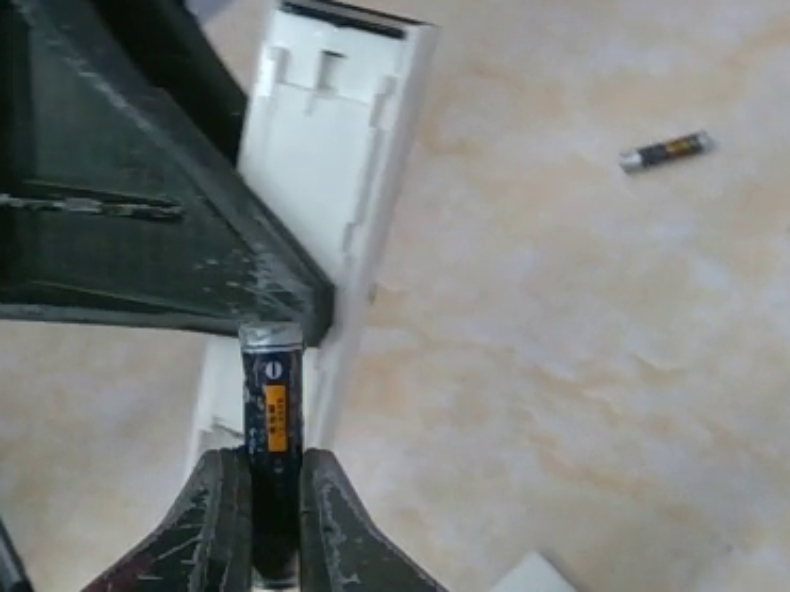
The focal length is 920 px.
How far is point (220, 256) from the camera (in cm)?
17.8
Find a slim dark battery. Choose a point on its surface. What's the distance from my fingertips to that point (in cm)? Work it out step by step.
Where the fingertips would meet: at (276, 472), depth: about 14.9 cm
Slim dark battery: at (271, 343), depth: about 14.3 cm
Ahead = object depth - fingertip depth = 14.3 - 14.9 = -0.6 cm
Right of the fingertips: about -0.1 cm
Down from the fingertips: about -2.1 cm
Distance = sqrt(ahead^2 + right^2 + down^2) = sqrt((-0.6)^2 + (-0.1)^2 + (-2.1)^2) = 2.2 cm
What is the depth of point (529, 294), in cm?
46.3
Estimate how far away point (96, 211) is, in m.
0.181
